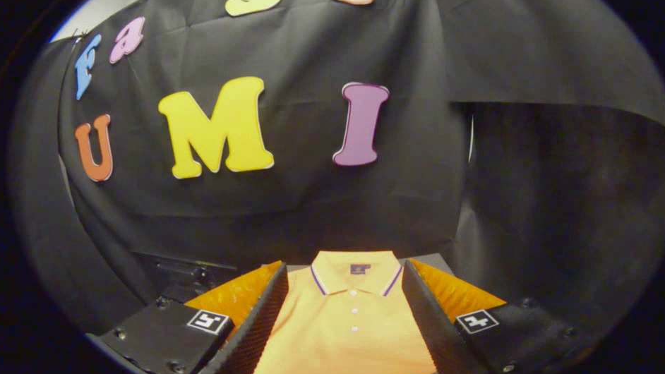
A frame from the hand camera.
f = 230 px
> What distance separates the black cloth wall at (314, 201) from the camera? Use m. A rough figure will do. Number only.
0.75
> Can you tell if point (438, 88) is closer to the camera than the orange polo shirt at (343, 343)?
nope
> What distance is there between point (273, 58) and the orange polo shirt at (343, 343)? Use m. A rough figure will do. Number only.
0.76
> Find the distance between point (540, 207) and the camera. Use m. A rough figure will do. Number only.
0.37
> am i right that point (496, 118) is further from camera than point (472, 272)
nope
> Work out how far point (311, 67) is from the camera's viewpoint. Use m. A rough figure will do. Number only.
0.57
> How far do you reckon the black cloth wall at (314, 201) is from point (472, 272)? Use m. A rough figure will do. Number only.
0.61
